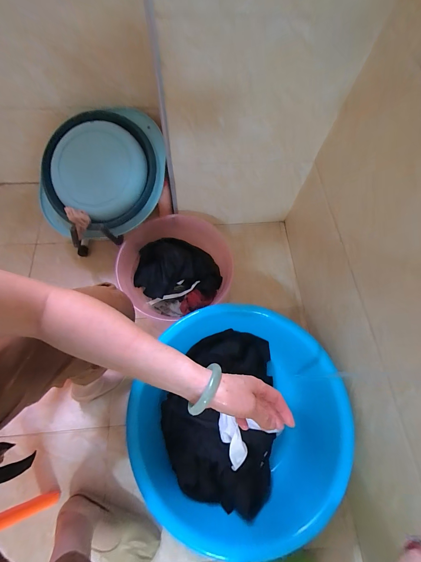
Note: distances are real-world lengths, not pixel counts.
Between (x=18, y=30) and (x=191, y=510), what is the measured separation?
44.83 inches

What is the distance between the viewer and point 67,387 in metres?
0.72

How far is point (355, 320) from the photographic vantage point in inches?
23.15

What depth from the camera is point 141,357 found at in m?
0.31

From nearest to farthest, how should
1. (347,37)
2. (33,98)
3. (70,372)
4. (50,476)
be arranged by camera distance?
1. (70,372)
2. (347,37)
3. (50,476)
4. (33,98)

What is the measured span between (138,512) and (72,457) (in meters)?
0.22

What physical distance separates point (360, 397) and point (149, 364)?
51.5cm

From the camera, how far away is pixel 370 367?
54.8 centimetres

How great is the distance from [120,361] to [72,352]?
0.07 meters

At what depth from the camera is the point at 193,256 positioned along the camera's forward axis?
2.625 feet

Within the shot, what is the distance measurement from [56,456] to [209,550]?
43.9cm

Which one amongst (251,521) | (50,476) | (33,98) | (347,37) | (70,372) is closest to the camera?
(70,372)

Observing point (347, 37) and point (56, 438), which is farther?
point (56, 438)

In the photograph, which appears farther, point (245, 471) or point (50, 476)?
point (50, 476)

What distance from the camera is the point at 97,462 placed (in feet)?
2.13

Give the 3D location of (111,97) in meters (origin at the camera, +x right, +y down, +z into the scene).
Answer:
(-0.286, -0.529, 0.725)

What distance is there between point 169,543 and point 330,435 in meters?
0.47

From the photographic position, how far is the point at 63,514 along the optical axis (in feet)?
1.79

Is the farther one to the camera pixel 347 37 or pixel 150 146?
pixel 150 146

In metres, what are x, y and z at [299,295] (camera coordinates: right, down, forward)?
(0.298, 0.049, 0.843)

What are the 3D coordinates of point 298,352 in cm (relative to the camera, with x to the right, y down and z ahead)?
(23.6, 19.3, 67.2)

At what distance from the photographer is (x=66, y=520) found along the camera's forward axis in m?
0.53

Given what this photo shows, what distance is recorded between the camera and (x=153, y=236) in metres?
0.83
